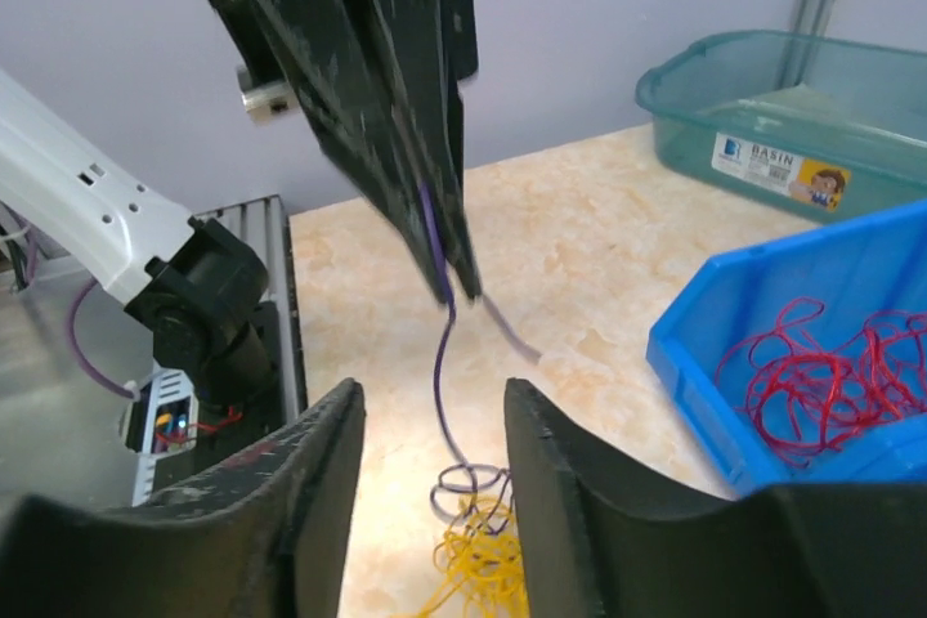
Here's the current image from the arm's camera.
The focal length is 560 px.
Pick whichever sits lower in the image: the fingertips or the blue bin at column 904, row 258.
the fingertips
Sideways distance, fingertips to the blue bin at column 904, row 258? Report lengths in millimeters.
right 333 mm
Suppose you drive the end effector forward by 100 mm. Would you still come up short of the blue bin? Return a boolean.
true
